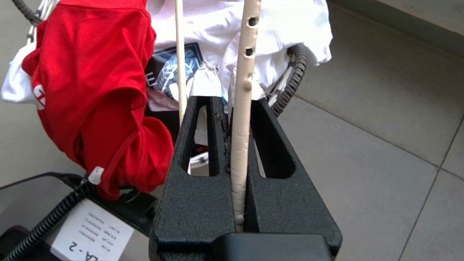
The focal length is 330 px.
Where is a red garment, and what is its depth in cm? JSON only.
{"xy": [85, 63], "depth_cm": 35.5}
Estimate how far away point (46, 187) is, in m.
0.508
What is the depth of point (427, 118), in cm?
68.0
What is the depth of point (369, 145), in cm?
68.7
